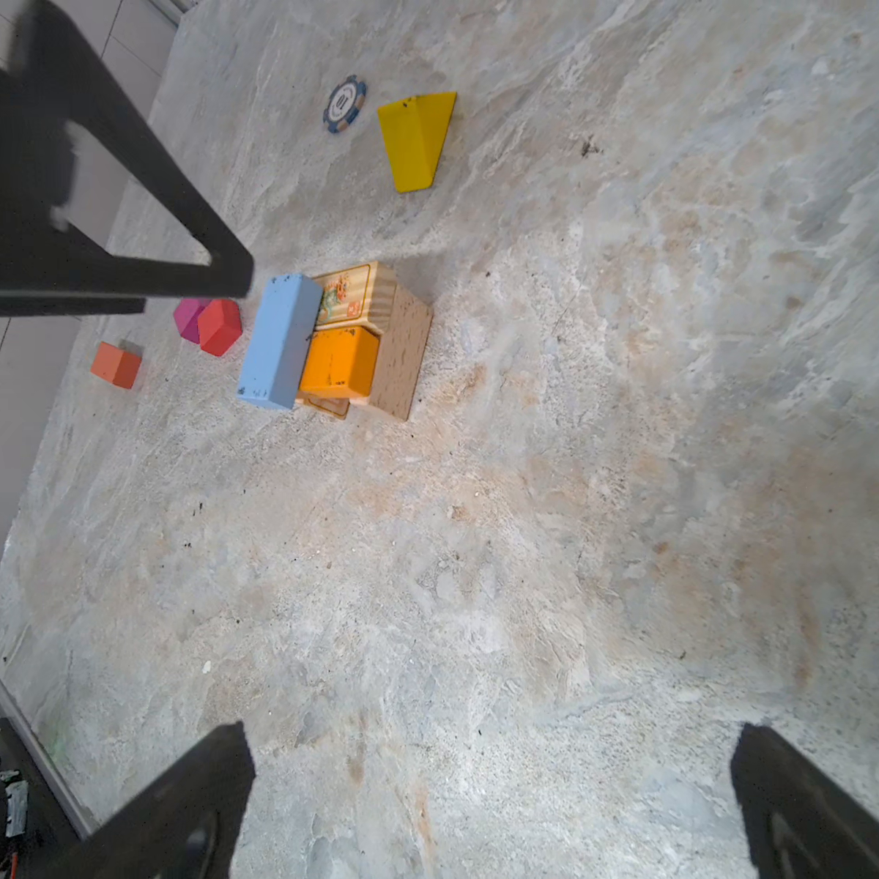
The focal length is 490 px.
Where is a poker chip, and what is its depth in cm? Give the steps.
Pixel: (344, 105)
Edges: (333, 133), (355, 75)
Span in the image = √((355 − 333)² + (133 − 75)²) = 62 px
Real span ≈ 4.2 cm
Distance = focal length × real span ÷ span in the image = 490 × 4.2 ÷ 62 = 33.2 cm
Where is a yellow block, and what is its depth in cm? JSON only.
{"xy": [416, 141], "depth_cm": 28.0}
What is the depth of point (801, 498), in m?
0.163
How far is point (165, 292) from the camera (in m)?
0.158
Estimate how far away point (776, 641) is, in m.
0.159
